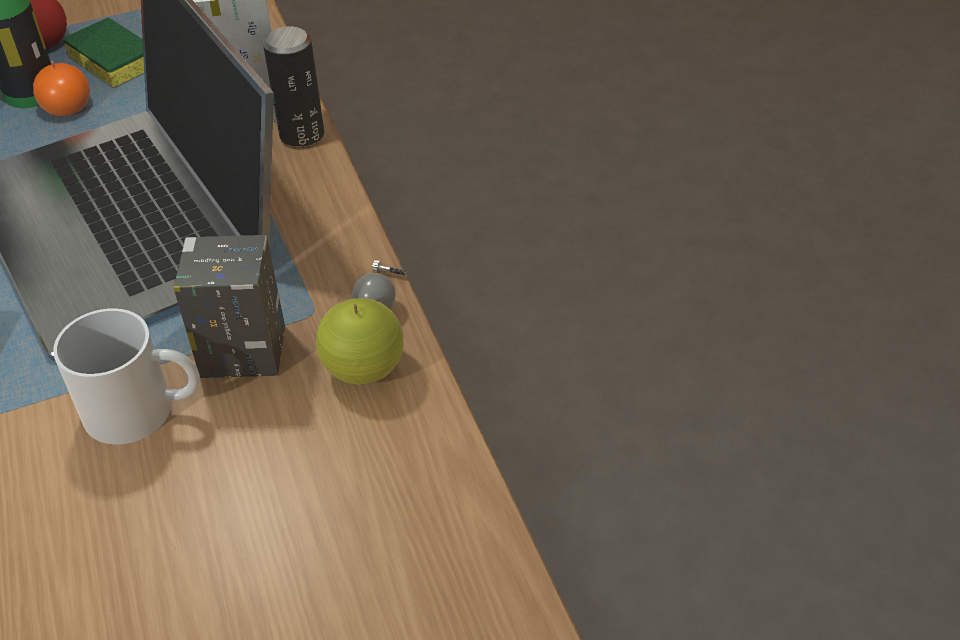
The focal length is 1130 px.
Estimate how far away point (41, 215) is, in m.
1.228
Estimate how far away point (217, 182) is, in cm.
120.6
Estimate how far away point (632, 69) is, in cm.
297.7
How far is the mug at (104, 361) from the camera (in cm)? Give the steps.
True span ≈ 12.1 cm
Opposite edges: (68, 325), (164, 421)
Span in the image = √((164 − 68)² + (421 − 325)²) = 136 px
Depth = focal length × true span ÷ span in the image = 1130 × 12.1 ÷ 136 = 100.5 cm
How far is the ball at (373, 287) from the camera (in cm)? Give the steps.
True span ≈ 4.0 cm
Opposite edges: (356, 283), (395, 294)
Span in the image = √((395 − 356)² + (294 − 283)²) = 41 px
Depth = focal length × true span ÷ span in the image = 1130 × 4.0 ÷ 41 = 110.2 cm
